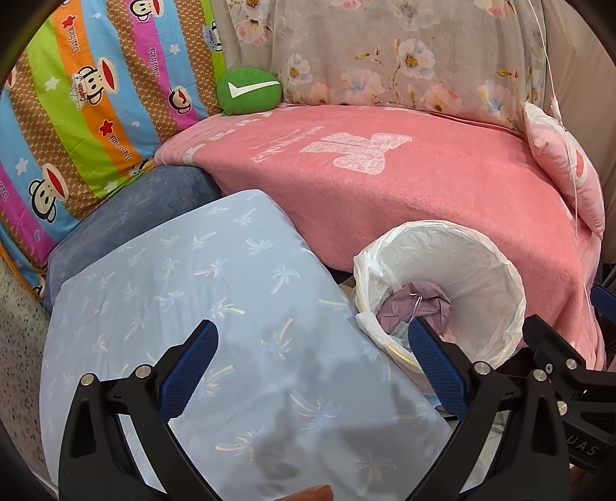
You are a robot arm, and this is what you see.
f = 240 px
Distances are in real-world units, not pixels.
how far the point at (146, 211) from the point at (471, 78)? Straight line: 121.0 cm.
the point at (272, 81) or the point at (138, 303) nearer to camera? The point at (138, 303).
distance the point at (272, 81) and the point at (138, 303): I'd say 122.0 cm.
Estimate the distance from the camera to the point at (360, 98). Depth: 88.9 cm.
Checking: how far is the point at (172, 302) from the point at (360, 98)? Best guess: 105.2 cm.
